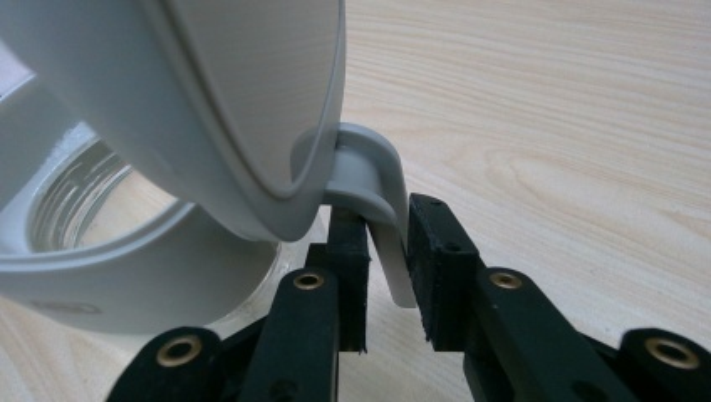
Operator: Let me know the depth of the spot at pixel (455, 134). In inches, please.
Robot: Roughly 8.4 in from the viewpoint.
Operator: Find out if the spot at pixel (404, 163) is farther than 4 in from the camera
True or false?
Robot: true
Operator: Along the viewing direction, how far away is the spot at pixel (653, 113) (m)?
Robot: Approximately 0.204 m.
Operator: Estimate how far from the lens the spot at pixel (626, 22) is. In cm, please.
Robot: The camera is 25.8 cm from the spot at pixel (626, 22).
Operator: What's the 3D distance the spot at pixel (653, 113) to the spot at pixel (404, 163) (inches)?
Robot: Somewhere around 5.6 in.
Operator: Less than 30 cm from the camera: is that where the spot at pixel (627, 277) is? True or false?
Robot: true
